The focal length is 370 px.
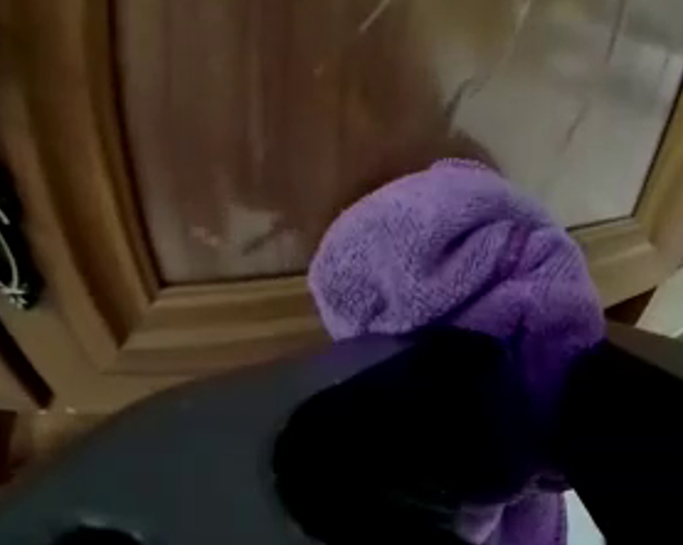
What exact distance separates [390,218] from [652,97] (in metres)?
0.098

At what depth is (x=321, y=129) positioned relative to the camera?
3.28 inches

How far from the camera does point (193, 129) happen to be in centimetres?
8.1

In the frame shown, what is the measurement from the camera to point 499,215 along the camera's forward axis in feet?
0.299

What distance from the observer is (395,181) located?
93 mm

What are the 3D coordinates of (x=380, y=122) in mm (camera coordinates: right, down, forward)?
(8, -34, 83)

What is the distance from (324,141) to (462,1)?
0.045m

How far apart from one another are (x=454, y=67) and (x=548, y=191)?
57 millimetres

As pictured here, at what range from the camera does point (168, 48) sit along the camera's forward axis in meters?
0.068

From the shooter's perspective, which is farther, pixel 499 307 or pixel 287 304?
pixel 287 304

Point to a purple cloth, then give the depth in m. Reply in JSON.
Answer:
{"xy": [454, 267], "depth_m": 0.092}

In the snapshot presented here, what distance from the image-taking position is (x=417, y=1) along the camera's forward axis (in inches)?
2.50

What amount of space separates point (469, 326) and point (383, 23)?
0.075m

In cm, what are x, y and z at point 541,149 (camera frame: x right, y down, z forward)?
(5.7, -3.4, 9.4)

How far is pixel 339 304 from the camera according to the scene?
0.112 metres

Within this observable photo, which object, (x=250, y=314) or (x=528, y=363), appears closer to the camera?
(x=528, y=363)

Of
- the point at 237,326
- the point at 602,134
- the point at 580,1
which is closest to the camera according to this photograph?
the point at 580,1

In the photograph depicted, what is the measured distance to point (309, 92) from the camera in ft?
0.253
